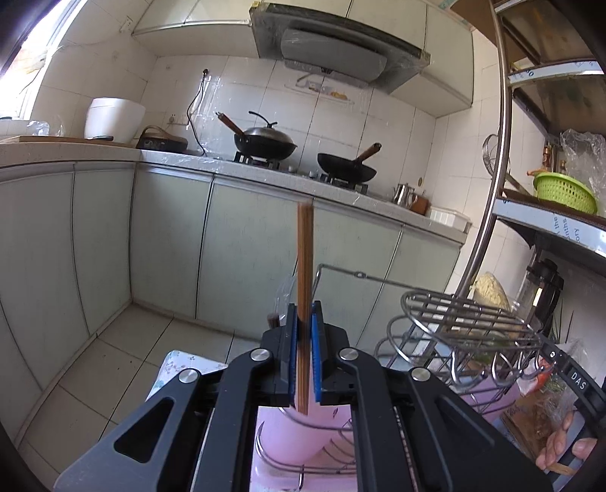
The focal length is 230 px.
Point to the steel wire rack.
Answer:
(466, 322)

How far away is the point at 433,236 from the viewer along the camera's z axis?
3.059 feet

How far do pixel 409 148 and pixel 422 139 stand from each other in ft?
0.461

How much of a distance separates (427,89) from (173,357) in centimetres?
156.8

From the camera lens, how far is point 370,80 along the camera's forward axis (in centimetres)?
113.3

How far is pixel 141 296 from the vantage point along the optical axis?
93.8 centimetres

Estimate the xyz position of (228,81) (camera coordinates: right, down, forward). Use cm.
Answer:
(-47.8, -106.8, 113.7)

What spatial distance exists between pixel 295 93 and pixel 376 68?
0.520 metres

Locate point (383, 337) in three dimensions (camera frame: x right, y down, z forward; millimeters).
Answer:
(406, 449, 1078)

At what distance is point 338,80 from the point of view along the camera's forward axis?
1182mm

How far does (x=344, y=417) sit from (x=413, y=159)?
1600mm

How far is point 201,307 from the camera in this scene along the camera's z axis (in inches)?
38.08

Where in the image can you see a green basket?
[564,191]

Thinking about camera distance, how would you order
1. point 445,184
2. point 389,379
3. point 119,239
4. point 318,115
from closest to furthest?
1. point 389,379
2. point 119,239
3. point 445,184
4. point 318,115

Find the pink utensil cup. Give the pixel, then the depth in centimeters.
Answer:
[299,432], 12.1 centimeters

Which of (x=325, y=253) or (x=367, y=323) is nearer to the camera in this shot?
(x=325, y=253)

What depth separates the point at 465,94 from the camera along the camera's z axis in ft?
2.838

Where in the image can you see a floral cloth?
[177, 365]

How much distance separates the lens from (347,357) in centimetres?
7.8

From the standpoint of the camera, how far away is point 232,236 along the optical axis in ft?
2.879

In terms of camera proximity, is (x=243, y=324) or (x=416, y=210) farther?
(x=416, y=210)

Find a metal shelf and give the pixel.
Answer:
(548, 231)
